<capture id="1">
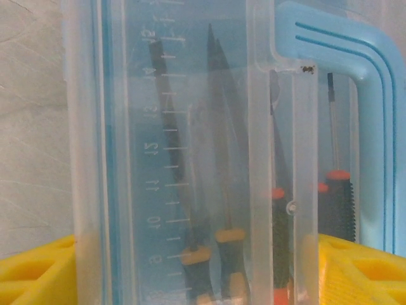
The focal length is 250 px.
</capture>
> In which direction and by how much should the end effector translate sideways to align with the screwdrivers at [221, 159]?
Right 0.008 m
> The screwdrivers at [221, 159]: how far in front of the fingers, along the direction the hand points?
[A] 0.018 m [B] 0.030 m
[A] 0.018 m
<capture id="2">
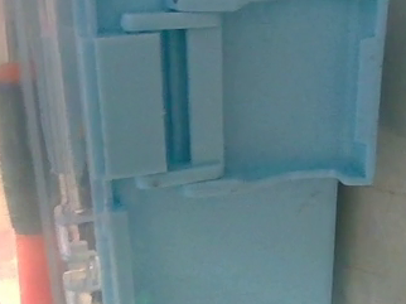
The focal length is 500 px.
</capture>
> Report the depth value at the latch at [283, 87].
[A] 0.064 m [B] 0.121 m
[B] 0.121 m
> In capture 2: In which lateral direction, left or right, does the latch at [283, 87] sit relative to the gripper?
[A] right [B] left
[A] right
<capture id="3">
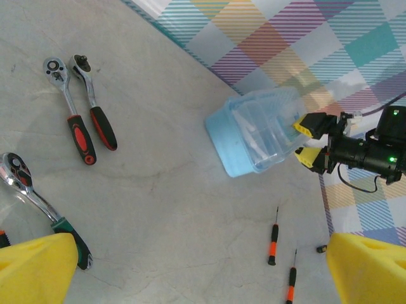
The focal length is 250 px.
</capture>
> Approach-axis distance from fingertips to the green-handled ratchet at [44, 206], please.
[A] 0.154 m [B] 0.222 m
[A] 0.154 m
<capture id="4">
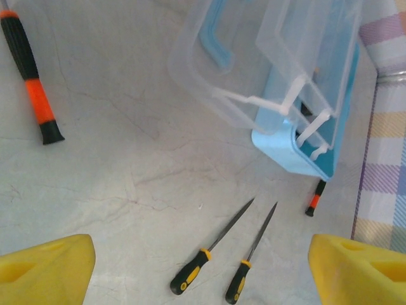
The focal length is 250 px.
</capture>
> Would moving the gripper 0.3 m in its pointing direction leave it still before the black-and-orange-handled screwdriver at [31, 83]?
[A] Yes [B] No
[B] No
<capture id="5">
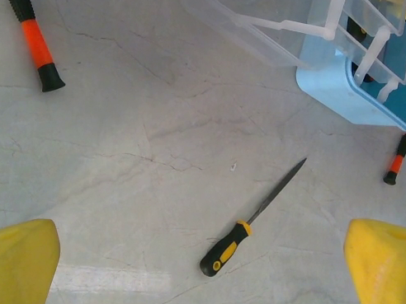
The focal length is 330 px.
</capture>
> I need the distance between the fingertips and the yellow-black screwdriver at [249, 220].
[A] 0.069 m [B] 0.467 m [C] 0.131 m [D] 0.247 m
[D] 0.247 m
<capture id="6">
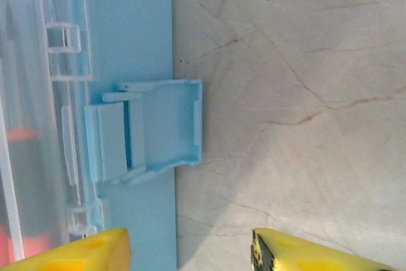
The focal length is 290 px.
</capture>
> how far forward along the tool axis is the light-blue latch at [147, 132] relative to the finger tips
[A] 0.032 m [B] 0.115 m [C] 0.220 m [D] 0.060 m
[D] 0.060 m
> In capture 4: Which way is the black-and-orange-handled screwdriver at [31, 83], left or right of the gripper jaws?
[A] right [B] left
[B] left
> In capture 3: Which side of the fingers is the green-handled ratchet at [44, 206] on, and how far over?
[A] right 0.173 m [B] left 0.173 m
[B] left 0.173 m
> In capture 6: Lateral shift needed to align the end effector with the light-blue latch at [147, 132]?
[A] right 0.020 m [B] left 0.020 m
[B] left 0.020 m
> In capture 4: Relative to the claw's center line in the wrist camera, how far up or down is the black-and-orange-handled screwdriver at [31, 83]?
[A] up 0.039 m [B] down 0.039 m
[A] up 0.039 m
